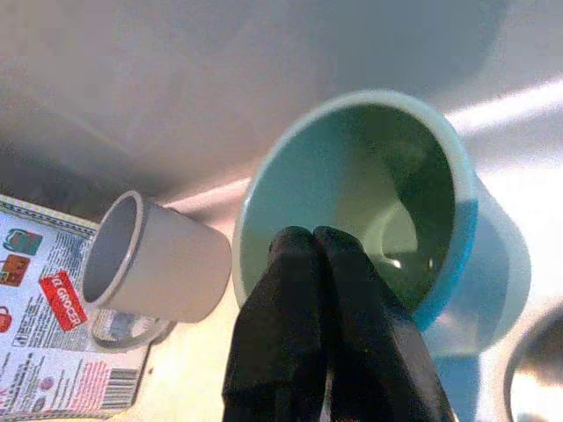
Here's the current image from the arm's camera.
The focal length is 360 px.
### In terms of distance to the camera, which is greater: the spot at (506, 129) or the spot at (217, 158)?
spot at (217, 158)

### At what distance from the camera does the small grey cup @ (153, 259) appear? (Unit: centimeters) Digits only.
23.1

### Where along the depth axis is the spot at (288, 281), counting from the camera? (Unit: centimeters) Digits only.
7.0

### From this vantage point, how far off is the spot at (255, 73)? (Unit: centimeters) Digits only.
14.8

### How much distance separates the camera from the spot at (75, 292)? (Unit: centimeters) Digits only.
26.6

